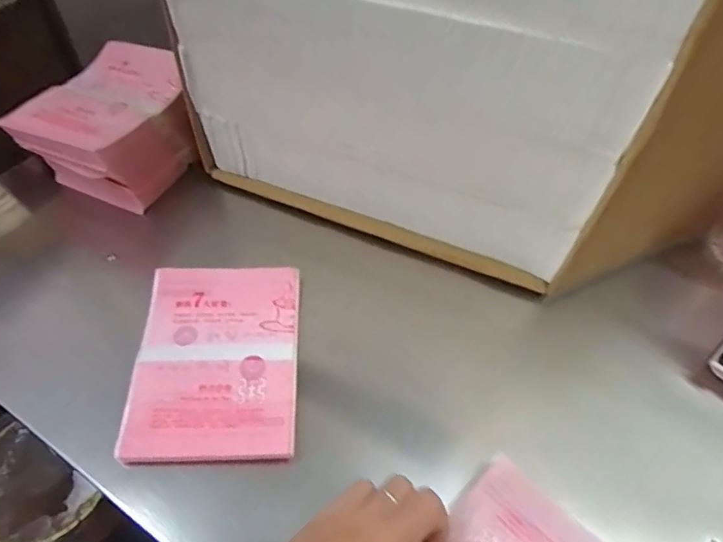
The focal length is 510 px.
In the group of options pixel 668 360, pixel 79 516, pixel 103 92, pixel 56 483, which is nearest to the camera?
pixel 668 360

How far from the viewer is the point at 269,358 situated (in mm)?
387

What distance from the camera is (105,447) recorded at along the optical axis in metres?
1.055

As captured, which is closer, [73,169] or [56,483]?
[73,169]

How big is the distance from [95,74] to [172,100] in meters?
0.086

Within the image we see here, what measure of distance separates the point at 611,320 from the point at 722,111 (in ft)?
0.625

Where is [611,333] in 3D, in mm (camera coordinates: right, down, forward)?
(215, 54, 462)

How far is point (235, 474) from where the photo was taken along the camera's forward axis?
3.442 ft

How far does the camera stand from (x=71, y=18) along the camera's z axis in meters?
0.705

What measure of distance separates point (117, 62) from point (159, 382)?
0.348m

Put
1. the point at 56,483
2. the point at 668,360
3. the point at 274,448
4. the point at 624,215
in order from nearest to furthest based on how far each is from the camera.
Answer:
the point at 274,448 → the point at 624,215 → the point at 668,360 → the point at 56,483

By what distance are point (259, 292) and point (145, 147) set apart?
0.195m

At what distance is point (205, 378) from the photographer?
374mm

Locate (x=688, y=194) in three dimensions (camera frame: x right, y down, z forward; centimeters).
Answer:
(25.1, -5.9, 41.6)

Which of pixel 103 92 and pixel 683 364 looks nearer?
pixel 683 364

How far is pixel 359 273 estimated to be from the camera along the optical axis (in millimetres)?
627

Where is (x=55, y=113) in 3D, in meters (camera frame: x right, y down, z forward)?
(-0.291, -0.150, 0.457)

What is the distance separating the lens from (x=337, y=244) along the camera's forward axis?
1.982 feet

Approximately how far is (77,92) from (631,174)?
1.605 feet

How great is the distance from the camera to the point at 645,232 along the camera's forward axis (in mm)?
431

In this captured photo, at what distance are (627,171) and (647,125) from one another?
3.2 centimetres

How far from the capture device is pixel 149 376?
0.373 m

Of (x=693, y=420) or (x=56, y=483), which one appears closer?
(x=693, y=420)
